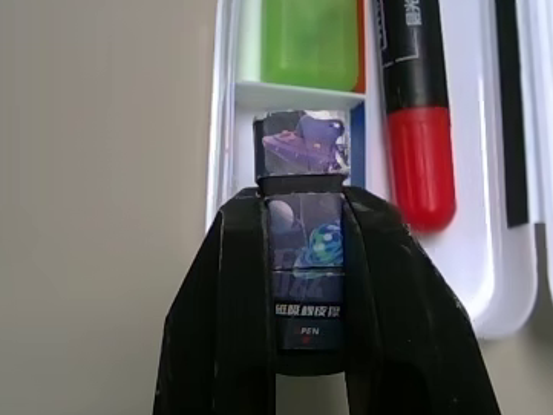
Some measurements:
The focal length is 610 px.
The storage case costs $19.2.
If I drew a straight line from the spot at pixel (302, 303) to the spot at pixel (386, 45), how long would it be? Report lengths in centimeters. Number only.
9.4
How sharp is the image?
The image is somewhat soft and blurry, so small details are hard to make out.
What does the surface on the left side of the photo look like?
A plain, smooth beige-grey surface
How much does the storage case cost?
$19.2
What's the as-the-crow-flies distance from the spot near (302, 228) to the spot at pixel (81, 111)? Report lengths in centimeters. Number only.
7.8
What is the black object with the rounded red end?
It looks like a marker pen with a red cap.
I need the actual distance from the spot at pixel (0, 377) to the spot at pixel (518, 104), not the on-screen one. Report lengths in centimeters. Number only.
15.2
